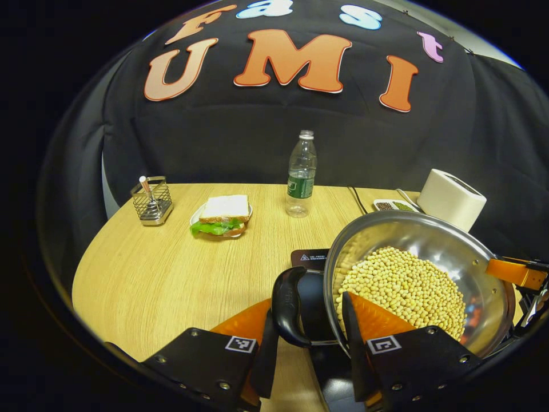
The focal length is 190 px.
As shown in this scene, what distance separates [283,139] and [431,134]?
564mm

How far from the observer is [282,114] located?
53.5 centimetres

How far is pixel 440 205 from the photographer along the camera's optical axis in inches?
14.69

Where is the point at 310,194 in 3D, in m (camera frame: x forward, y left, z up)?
(0.418, -0.082, 0.030)

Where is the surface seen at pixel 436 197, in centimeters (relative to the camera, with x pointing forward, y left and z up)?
(38.9, -48.1, 3.4)

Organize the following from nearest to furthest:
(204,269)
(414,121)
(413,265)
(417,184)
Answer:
1. (413,265)
2. (204,269)
3. (414,121)
4. (417,184)

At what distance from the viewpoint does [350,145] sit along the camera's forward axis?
0.554 m

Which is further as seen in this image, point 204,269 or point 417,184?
point 417,184

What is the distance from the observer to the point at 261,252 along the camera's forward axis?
333 mm

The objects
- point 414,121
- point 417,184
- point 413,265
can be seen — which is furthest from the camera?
point 417,184

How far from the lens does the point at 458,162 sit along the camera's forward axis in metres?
0.459

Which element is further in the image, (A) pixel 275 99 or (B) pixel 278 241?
(A) pixel 275 99

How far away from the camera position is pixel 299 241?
36.2 cm

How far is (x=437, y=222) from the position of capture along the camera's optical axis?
0.595 feet

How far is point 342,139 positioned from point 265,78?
0.358 m

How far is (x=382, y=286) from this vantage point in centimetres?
15.8

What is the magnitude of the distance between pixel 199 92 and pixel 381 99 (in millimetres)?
645

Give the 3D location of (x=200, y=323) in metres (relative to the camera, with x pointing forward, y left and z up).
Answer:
(0.198, 0.120, -0.186)

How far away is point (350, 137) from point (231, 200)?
0.445 meters

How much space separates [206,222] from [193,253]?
0.075 meters

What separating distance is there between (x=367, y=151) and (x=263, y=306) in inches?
24.62

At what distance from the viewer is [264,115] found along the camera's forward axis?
0.546 metres
